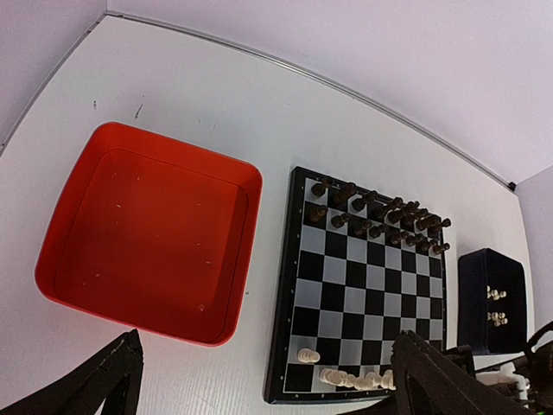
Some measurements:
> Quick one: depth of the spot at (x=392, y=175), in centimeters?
46.0 cm.
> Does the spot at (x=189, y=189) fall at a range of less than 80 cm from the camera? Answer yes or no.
Yes.
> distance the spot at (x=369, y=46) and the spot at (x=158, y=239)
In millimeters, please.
455 mm.
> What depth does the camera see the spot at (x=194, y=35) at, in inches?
18.1 in.
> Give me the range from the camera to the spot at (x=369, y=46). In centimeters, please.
44.6 cm.
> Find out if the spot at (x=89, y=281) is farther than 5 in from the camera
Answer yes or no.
Yes.
